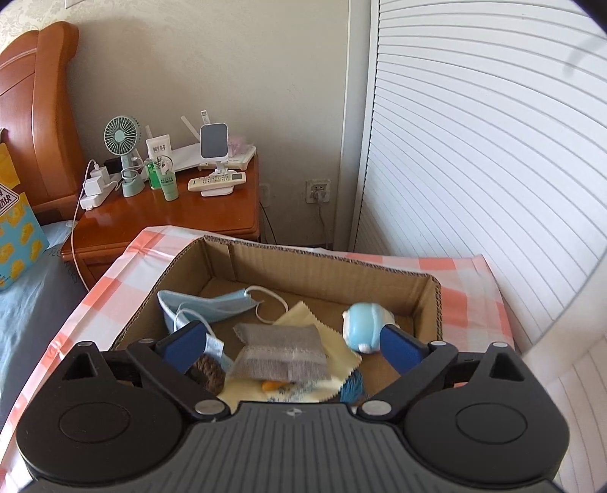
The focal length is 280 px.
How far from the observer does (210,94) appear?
0.69 m

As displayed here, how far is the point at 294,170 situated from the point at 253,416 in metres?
0.92

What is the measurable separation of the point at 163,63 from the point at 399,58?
2.066ft

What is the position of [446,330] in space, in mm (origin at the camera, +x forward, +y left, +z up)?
(277, -170, -78)

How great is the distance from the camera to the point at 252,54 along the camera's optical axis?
0.63 meters

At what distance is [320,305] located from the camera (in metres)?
0.30

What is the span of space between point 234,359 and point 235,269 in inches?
4.12

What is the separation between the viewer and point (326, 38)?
612 millimetres

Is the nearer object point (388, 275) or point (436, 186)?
point (388, 275)

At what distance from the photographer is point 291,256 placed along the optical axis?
0.28 m

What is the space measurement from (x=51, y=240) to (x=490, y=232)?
38.24 inches

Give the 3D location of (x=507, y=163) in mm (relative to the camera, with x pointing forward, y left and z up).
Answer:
(284, -288, 131)

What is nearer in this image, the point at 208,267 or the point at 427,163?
the point at 208,267

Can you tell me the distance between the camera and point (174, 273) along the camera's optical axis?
0.875 feet

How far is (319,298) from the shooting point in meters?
0.30

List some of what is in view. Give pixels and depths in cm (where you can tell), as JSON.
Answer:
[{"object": "grey cloth", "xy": [281, 353], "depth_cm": 23.6}, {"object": "brown hair ring", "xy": [207, 374]}, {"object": "wooden nightstand", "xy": [182, 216], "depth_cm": 56.2}, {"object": "yellow cloth", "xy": [333, 338], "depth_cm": 26.8}, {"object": "blue-and-white soft toy", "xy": [364, 326], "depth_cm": 23.3}, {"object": "blue face mask", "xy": [213, 306], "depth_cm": 23.8}]

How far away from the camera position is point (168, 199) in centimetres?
60.5

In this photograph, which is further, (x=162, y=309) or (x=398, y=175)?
(x=398, y=175)
